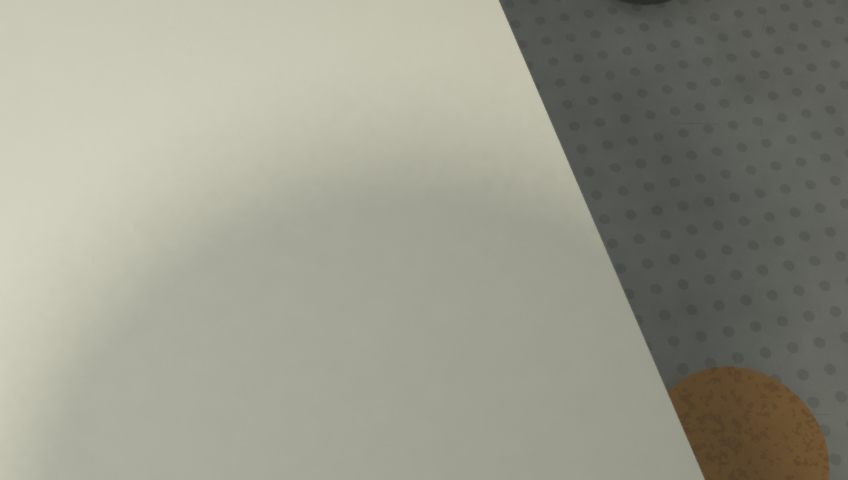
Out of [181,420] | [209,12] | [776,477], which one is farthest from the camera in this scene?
[776,477]

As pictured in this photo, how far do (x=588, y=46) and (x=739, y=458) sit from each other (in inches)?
11.03

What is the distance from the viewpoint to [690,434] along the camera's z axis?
0.62 metres

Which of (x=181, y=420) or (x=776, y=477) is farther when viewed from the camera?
(x=776, y=477)

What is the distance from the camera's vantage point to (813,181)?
2.317ft

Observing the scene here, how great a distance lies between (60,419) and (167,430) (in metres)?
0.02

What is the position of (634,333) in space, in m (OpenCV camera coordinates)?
(0.035, 0.016, 0.192)

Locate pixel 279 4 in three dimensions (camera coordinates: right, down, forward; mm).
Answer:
(-27, -45, 218)

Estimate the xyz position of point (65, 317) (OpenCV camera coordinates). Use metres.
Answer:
(-0.058, 0.013, 0.187)

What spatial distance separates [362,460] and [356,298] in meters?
0.03

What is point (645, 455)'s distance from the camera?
0.18 m

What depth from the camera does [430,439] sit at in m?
0.18

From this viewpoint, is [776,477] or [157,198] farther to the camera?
[776,477]

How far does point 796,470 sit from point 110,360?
1.677ft

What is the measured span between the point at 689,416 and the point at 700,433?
0.035 ft

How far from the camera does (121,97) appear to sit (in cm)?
20.6

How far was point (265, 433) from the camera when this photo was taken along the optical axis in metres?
0.18

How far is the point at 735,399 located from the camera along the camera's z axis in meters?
0.63

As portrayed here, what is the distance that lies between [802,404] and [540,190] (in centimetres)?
48.1

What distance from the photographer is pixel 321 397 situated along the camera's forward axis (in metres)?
0.18

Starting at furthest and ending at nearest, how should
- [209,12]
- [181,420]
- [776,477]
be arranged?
[776,477], [209,12], [181,420]

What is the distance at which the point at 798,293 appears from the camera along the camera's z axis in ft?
2.20
